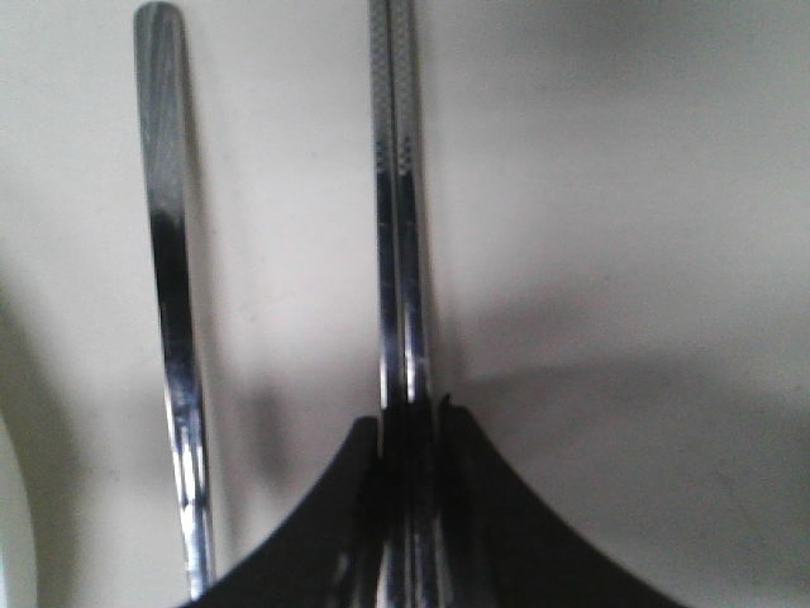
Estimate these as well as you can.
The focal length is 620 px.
Aligning the claw with the slim silver metal fork @ (158, 24) in the gripper frame takes 2.0 in to the left and 3.0 in up.
Looking down the gripper's axis, the fingertips are behind the slim silver metal fork @ (158, 24) by 1.5 in.
